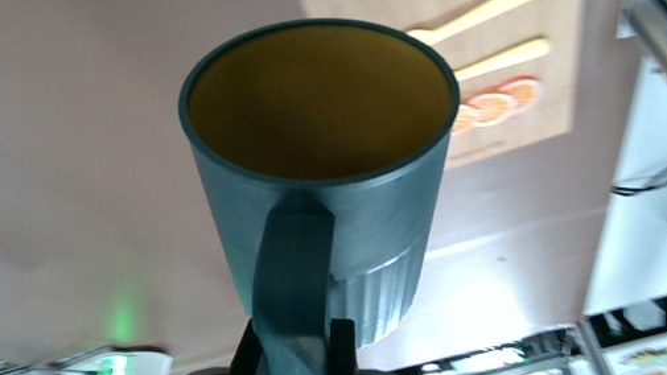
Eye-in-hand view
How far off is the cup from whoever took this picture? I need it in cm.
=> 18.4
In the real world, how wide is the cup? I need it in cm.
=> 6.7
how big is the cup lengthwise
I need it in cm.
=> 11.0
